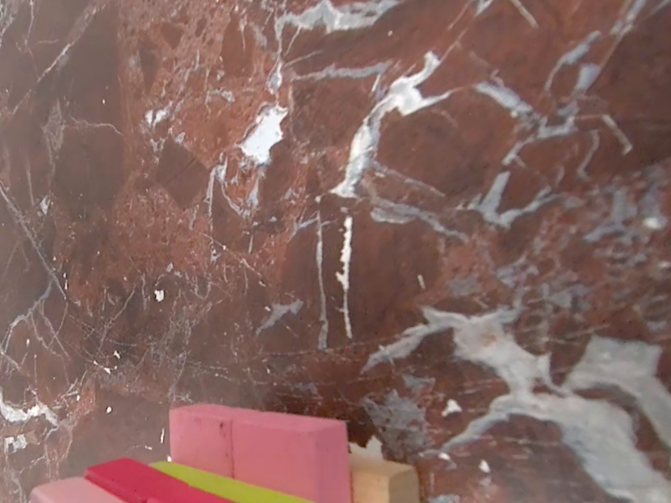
What's the z-distance of the surface at (469, 233) from the camera?
about 0.146 metres
What's the z-distance of the surface at (588, 324) from the camera?
about 0.131 metres
Tell me the distance from the camera to the surface at (89, 346).
about 0.251 metres
Which would the camera see as farther away: the surface at (245, 33) or the surface at (619, 341)?
the surface at (245, 33)
Report the depth value at the surface at (617, 252).
about 0.129 metres
How far is the surface at (469, 233) from the surface at (89, 346)?
about 0.192 metres
How far is the surface at (375, 299) from me, looking through this camera?
about 0.160 metres
